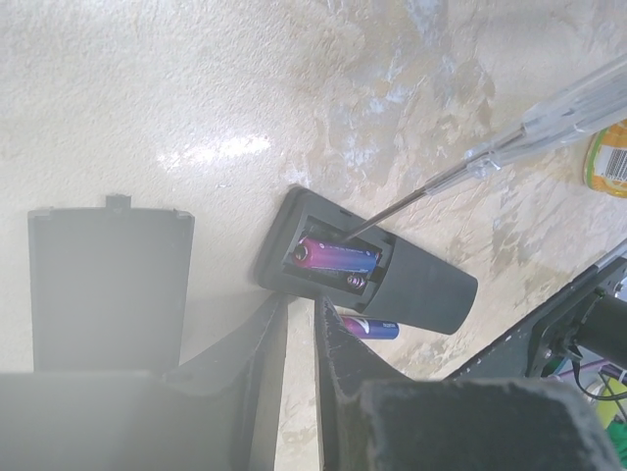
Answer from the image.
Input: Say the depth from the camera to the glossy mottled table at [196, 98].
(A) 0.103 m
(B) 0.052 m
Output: A
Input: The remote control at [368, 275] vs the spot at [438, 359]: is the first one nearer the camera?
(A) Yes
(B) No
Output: A
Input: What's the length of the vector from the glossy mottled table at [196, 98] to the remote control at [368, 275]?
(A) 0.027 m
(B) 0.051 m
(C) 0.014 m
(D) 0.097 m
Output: D
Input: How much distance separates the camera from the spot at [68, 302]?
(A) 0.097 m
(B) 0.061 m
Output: A
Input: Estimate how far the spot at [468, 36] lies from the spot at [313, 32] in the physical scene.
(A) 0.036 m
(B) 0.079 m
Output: B
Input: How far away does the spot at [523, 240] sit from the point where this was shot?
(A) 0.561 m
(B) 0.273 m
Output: B
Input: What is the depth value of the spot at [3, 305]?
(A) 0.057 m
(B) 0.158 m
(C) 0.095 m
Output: C
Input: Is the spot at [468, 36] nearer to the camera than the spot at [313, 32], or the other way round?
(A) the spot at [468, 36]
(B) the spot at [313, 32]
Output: B
